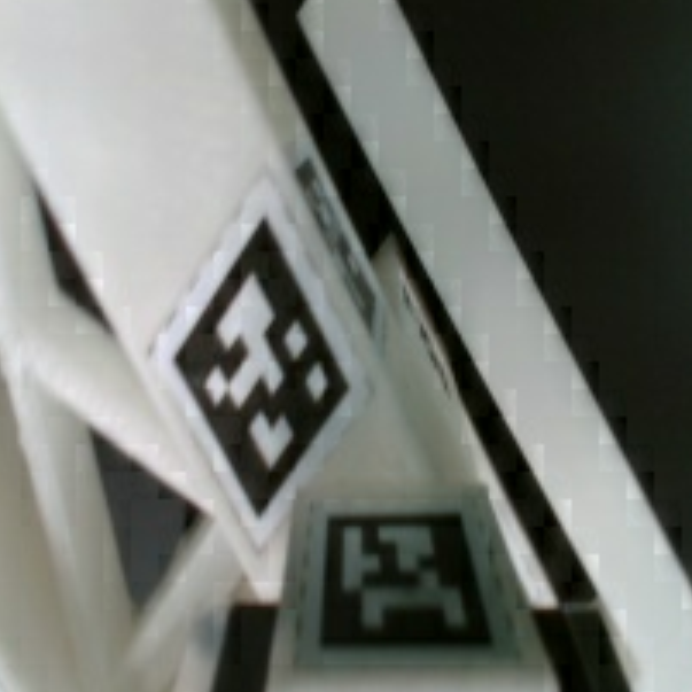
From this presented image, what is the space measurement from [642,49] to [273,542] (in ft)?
0.43

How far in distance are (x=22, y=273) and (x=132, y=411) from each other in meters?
0.02

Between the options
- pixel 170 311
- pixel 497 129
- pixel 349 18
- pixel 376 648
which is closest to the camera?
pixel 376 648

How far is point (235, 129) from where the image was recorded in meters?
0.08

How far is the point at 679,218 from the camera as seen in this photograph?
0.527 ft

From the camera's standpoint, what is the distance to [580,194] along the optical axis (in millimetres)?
162

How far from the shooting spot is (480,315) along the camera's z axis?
151mm

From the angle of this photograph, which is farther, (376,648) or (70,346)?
(70,346)

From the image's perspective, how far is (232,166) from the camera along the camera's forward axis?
0.264ft

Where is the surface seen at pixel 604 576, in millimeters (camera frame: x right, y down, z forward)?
(77, 39, 160)

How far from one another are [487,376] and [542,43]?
0.06 metres

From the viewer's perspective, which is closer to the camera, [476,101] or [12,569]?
[12,569]

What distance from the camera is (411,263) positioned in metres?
0.17

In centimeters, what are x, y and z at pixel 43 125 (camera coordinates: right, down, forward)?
(-4.4, -1.8, 8.1)

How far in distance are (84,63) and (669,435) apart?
0.563 feet

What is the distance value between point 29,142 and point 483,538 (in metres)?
0.07

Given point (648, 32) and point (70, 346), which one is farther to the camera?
point (648, 32)

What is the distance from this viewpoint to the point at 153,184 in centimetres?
8.2

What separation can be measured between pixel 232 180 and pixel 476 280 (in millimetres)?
87

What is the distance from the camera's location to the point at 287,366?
8.5 centimetres

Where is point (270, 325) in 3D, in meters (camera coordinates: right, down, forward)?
(-0.012, -0.002, 0.084)

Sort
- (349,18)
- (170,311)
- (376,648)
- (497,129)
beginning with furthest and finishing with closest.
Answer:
1. (497,129)
2. (349,18)
3. (170,311)
4. (376,648)

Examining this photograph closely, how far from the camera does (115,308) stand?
0.278 feet
